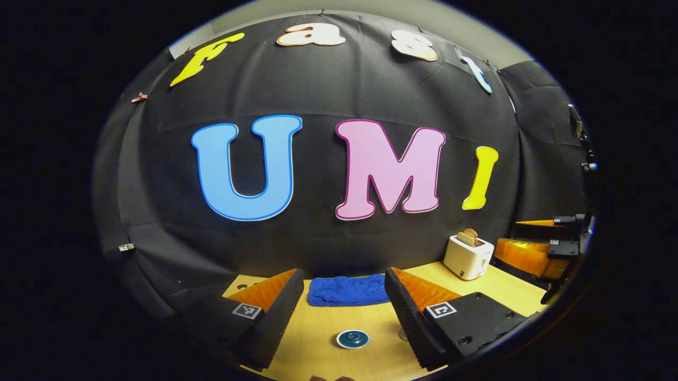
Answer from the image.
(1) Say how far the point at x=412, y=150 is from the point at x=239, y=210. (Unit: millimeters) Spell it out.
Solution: five hundred fifty-one millimetres
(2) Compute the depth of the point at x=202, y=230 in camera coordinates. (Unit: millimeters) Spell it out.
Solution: four hundred thirty-four millimetres
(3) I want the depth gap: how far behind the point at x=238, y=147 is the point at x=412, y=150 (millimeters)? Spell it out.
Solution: sixty-four millimetres
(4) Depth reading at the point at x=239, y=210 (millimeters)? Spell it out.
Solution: four hundred thirty millimetres
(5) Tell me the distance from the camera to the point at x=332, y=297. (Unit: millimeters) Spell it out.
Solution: four hundred seventy-six millimetres
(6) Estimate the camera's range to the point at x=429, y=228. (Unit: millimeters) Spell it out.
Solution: five hundred forty-eight millimetres
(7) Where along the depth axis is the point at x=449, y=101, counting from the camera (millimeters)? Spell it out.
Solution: four hundred thirty-four millimetres
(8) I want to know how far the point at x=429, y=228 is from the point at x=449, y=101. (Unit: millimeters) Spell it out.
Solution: five hundred forty-six millimetres
